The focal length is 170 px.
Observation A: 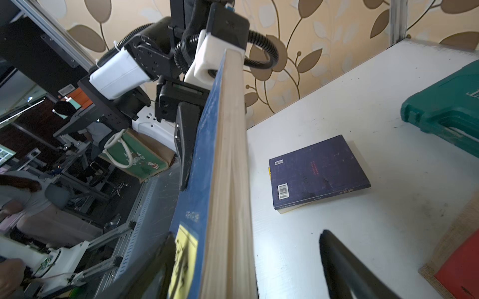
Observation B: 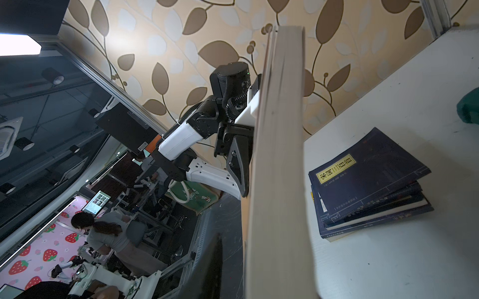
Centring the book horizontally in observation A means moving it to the left.
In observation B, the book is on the right.
